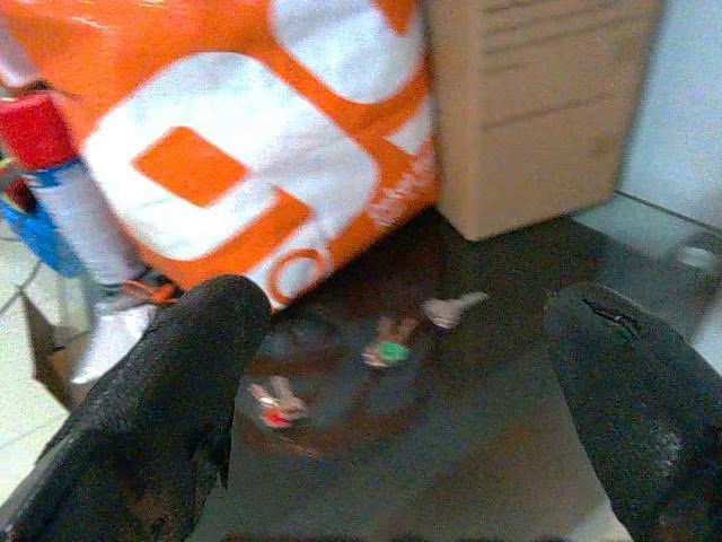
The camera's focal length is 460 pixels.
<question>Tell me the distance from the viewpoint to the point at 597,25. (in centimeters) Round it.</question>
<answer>That's 36 cm.</answer>
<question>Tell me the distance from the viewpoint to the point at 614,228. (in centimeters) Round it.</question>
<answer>That's 45 cm.</answer>
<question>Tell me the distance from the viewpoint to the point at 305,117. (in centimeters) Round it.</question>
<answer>That's 34 cm.</answer>
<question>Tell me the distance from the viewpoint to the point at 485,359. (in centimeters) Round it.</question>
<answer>That's 35 cm.</answer>
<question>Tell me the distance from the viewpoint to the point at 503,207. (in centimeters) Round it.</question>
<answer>That's 44 cm.</answer>
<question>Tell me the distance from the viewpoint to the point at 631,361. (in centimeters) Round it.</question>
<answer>That's 7 cm.</answer>
